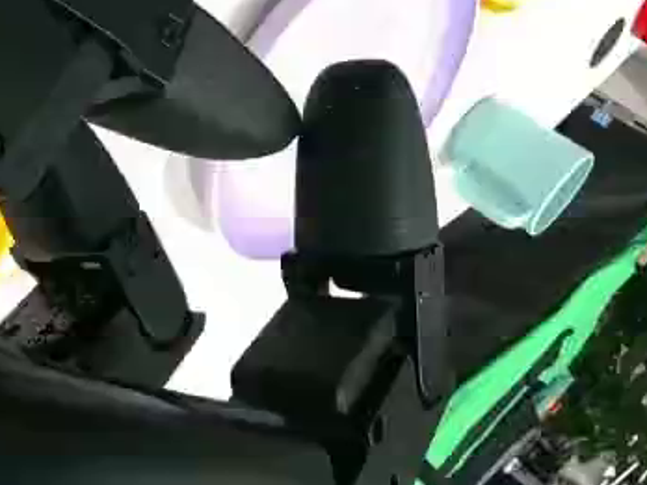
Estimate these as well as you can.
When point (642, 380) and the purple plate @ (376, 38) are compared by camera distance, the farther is point (642, 380).
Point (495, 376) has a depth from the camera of 88.9 cm.
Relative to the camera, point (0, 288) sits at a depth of 29.9 cm.
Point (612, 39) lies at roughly 71.7 cm from the camera.
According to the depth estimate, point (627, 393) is 320.0 cm from the camera.
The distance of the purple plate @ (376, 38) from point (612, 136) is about 78.6 cm.
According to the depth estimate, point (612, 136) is 106.9 cm from the camera.
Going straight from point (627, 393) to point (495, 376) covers 263.6 cm.
